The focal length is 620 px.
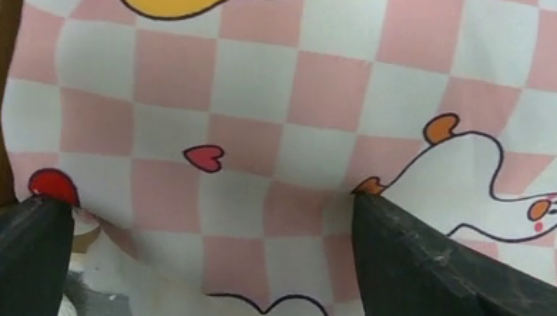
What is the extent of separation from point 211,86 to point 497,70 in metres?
0.062

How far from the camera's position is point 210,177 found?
0.132m

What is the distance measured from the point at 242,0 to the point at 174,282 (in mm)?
74

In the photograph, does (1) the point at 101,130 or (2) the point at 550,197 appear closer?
(1) the point at 101,130

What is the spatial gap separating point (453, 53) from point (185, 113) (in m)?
0.058

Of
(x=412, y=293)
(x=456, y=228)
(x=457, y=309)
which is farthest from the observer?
(x=456, y=228)

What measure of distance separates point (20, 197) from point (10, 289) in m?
0.032

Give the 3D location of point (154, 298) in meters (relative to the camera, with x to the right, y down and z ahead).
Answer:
(-0.033, 0.036, 0.159)

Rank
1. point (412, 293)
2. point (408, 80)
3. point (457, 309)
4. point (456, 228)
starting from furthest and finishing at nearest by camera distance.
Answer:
point (456, 228) > point (408, 80) > point (412, 293) > point (457, 309)

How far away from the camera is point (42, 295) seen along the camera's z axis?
124 mm

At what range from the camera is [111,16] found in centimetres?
11.9

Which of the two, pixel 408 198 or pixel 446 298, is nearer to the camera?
pixel 446 298

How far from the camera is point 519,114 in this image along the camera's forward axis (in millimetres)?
141

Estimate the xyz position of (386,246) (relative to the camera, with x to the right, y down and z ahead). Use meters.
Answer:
(0.021, 0.017, 0.123)

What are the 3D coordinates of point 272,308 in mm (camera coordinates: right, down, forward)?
(-2, 35, 147)

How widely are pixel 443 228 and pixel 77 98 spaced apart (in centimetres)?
9.1

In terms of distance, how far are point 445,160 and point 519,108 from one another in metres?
0.019

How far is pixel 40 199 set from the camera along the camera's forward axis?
0.132m

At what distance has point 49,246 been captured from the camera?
0.422ft

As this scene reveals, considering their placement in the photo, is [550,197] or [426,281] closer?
[426,281]

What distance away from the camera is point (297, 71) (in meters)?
0.125

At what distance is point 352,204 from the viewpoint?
0.142 m

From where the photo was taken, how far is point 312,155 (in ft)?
0.436
